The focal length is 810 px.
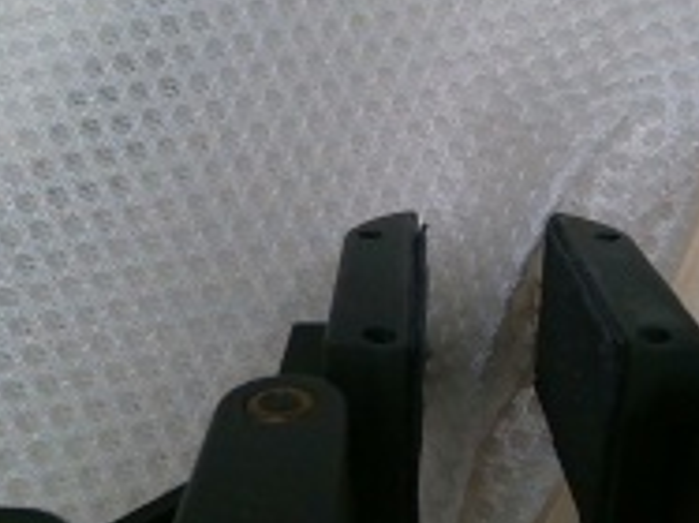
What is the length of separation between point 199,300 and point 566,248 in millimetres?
49

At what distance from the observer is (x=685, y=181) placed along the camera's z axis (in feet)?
0.348

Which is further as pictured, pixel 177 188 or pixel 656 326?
pixel 177 188

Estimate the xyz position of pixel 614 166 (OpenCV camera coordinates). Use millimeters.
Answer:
(34, -12, 101)

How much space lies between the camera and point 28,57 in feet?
0.402

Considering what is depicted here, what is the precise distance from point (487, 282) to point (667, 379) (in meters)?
0.033

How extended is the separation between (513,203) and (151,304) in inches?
1.96

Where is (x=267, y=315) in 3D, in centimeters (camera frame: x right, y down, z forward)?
(-1.1, 0.7, 10.9)

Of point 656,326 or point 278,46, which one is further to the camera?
point 278,46

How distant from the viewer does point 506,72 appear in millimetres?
104

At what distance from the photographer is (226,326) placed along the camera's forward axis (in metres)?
0.109

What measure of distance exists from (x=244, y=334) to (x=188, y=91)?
3.3cm

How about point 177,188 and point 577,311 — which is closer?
point 577,311

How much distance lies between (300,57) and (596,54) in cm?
4.0

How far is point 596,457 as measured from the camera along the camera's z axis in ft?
0.257

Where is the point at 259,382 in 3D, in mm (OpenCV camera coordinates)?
(-8, 11, 77)

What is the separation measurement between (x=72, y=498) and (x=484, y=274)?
0.197 feet

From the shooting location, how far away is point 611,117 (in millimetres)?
101

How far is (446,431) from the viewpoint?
0.331ft

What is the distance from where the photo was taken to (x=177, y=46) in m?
0.110

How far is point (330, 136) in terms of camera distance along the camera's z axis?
0.108m
